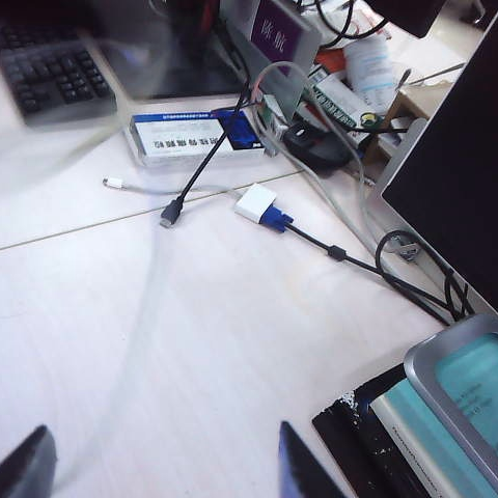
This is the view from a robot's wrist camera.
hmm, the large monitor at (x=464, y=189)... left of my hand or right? Right
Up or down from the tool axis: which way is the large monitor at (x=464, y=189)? Down
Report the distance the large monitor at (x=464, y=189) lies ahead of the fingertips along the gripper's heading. Roughly 11.2 in
